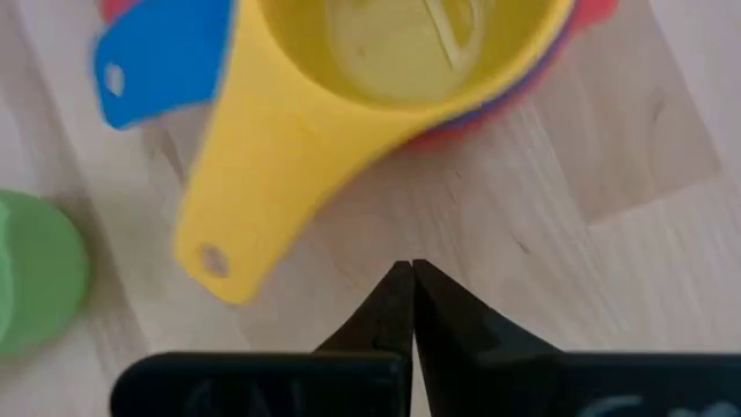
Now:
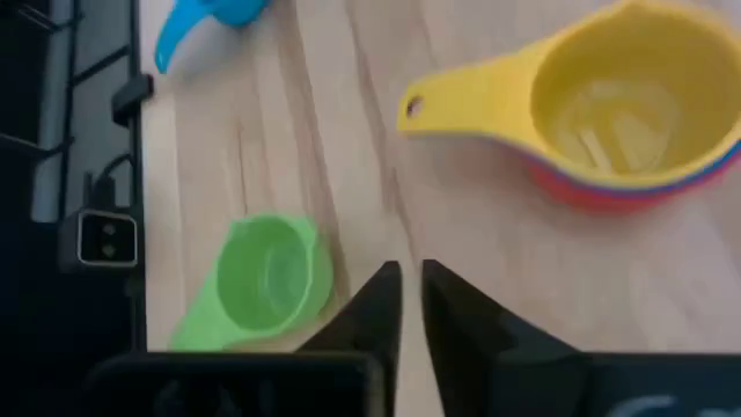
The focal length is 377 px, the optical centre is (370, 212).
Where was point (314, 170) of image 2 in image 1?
[34, 101]
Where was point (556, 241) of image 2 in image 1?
[373, 173]
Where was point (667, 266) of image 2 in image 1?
[502, 191]
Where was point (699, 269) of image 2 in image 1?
[536, 190]
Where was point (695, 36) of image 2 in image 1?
out of view
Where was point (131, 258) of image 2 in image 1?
out of view
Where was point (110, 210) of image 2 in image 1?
out of view
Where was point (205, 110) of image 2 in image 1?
out of view
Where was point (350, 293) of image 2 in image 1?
[120, 277]
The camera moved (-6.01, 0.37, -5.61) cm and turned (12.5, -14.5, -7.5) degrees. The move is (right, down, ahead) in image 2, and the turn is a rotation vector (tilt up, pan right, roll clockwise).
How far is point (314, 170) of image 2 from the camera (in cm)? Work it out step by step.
In image 1: (34, 101)
Lens distortion: small
Without the rotation = (34, 101) rotated by (-12.5, 14.5, 7.5) degrees = (194, 168)
Disparity in x = 194 − 314 = -120 px
Pixels from centre = 194 − 370 = -176 px
Depth = (focal length × move right − pixels from centre × move ahead) / disparity = (377 × (-6.01) − (-176) × (-5.61)) / (-120) = (-2265.77 − 987.36) / (-120) = -3253.13 / (-120) = 27.1 cm
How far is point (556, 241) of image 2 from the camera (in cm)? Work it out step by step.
In image 1: (373, 173)
Lens distortion: small
Without the rotation = (373, 173) rotated by (-12.5, 14.5, 7.5) degrees = (471, 263)
Disparity in x = 471 − 556 = -85 px
Pixels from centre = 471 − 370 = 101 px
Depth = (focal length × move right − pixels from centre × move ahead) / disparity = (377 × (-6.01) − 101 × (-5.61)) / (-85) = (-2265.77 − (-566.61)) / (-85) = -1699.16 / (-85) = 20.0 cm
